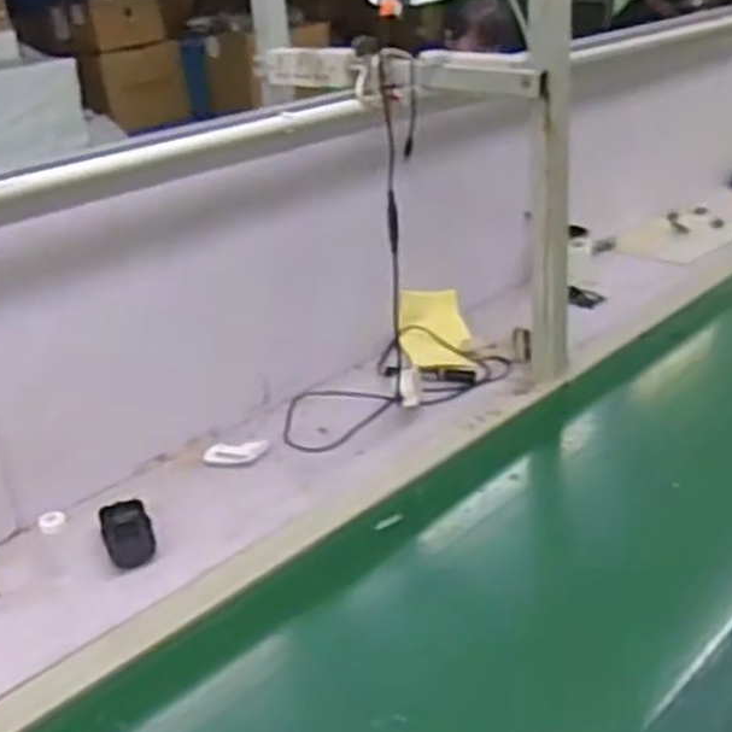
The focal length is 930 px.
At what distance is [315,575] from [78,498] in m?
0.325

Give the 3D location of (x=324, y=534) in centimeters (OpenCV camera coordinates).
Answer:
(-4.4, 18.2, 100.2)

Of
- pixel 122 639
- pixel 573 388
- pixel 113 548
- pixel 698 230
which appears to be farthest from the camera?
pixel 698 230

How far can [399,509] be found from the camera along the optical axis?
3.430ft

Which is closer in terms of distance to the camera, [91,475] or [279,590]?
[279,590]

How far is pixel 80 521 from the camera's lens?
1044mm

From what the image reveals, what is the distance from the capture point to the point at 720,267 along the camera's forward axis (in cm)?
172.1

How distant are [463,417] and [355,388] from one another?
0.645 ft

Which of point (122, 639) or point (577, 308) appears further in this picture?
point (577, 308)

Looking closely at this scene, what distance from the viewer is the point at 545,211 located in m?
1.222

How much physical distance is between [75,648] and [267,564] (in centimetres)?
20.0

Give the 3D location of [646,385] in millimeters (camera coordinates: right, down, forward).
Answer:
(851, 58, 2797)

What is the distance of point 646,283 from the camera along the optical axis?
1.662 metres

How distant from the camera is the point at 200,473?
1.132 meters

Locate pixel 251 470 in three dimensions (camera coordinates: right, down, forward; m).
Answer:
(-0.139, 0.128, 1.129)

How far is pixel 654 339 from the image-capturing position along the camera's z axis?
4.493ft

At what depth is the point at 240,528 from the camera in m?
1.017

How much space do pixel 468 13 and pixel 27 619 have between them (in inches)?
82.98

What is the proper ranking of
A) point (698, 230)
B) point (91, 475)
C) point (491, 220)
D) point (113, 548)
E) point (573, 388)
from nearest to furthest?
point (113, 548), point (91, 475), point (573, 388), point (491, 220), point (698, 230)

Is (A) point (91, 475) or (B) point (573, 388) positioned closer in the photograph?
(A) point (91, 475)

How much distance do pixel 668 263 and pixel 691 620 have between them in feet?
2.368

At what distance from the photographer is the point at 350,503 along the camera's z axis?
1.047 metres

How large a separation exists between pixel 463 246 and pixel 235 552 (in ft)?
2.357
